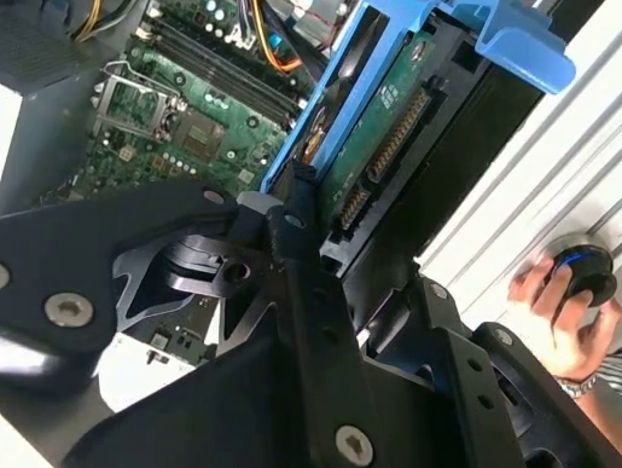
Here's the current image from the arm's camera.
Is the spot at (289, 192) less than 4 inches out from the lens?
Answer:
No
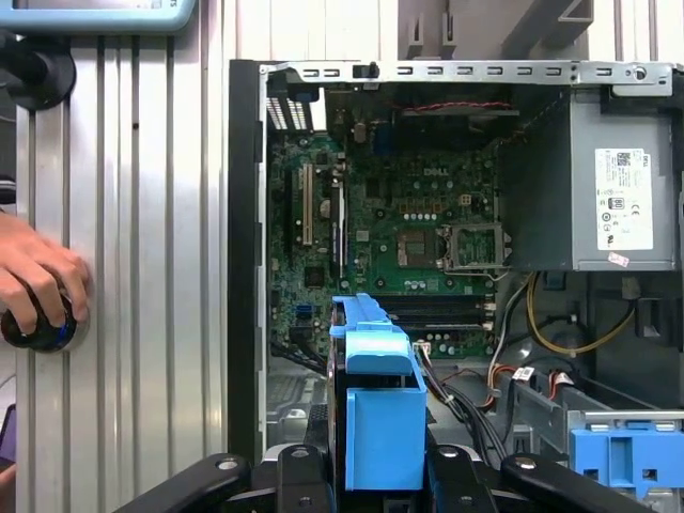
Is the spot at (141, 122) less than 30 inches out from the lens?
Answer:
Yes
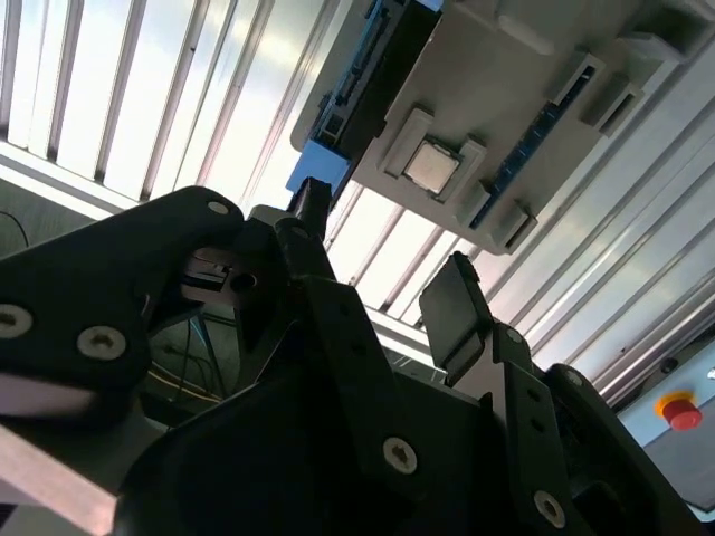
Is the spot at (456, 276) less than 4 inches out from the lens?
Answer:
No
